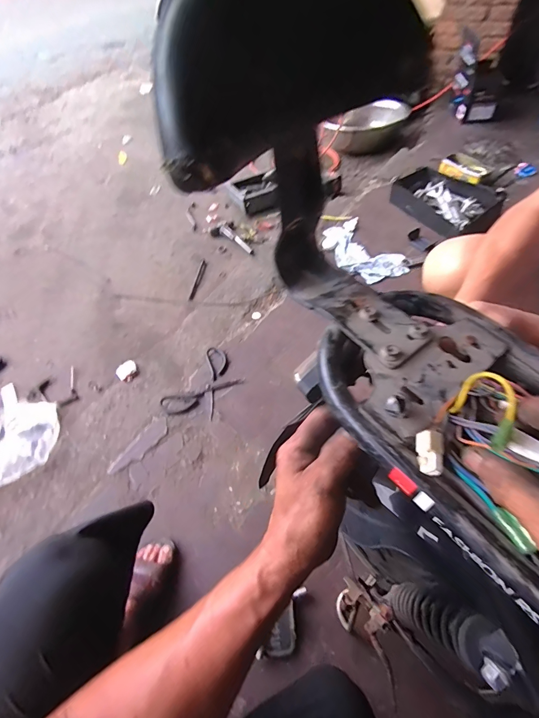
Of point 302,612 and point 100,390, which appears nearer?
point 302,612

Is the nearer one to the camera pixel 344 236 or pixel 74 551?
pixel 74 551

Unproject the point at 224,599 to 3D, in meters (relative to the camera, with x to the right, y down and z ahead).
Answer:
(-0.033, 0.178, 0.266)

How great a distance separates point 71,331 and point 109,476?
21.49 inches

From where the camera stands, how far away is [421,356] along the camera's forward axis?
268 mm

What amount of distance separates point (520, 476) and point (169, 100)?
255 mm

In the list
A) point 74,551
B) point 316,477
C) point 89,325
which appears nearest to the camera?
point 316,477

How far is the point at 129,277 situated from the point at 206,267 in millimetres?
307

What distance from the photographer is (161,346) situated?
43.67 inches

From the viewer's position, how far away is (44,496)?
81.9cm

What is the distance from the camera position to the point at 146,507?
1.620 feet

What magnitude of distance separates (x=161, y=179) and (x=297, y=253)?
5.872 feet

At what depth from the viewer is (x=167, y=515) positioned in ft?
2.482

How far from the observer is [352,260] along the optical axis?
1183mm

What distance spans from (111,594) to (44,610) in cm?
16.8

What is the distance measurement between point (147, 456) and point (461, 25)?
2.364 metres

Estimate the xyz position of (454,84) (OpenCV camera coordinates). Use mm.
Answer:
(913, -1358, 1773)

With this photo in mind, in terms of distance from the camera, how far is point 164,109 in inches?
6.42

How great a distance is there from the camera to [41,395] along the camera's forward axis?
104.2cm

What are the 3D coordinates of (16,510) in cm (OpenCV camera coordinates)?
(-57.5, 34.5, 81.7)

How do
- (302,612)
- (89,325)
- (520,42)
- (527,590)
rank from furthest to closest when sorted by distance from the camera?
(520,42), (89,325), (302,612), (527,590)

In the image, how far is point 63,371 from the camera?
1080 mm

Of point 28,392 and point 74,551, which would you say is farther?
point 28,392
